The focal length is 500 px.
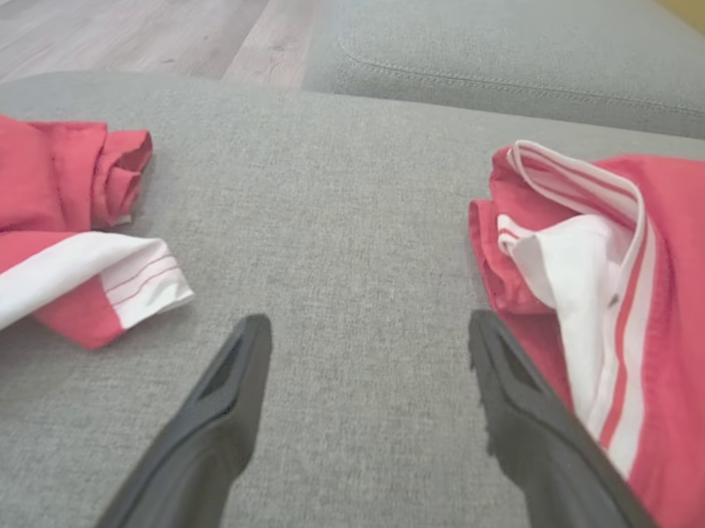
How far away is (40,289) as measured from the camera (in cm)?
15.7

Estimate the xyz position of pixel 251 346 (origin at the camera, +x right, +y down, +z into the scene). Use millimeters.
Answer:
(-19, 15, 94)

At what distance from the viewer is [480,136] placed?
31.5 cm

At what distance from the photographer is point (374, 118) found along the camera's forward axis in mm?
326

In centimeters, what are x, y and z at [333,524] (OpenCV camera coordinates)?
(-0.5, 7.1, 13.4)

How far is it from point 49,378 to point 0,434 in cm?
2.1

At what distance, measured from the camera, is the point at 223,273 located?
0.656 feet

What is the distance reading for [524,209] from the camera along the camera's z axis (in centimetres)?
20.1

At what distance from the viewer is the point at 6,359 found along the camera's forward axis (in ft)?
0.541

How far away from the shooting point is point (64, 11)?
1486mm

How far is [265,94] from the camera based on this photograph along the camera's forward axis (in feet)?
1.155

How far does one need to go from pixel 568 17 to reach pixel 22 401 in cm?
66.0

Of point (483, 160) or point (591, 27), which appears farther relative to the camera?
point (591, 27)

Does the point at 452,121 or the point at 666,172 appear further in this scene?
the point at 452,121

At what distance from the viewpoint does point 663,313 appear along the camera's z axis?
6.09 inches

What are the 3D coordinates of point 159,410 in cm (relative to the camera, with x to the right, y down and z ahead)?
(-6.0, 4.5, 15.4)

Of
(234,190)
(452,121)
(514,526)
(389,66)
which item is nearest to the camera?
(514,526)

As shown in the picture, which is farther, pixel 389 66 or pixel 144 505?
pixel 389 66

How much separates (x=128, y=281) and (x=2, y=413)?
0.179ft

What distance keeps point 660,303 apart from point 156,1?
184.1cm

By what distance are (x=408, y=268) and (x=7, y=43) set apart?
149.9cm

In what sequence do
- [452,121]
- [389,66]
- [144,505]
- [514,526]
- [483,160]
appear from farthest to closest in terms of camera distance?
[389,66] > [452,121] > [483,160] > [514,526] > [144,505]

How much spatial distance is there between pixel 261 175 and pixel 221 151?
1.33 inches
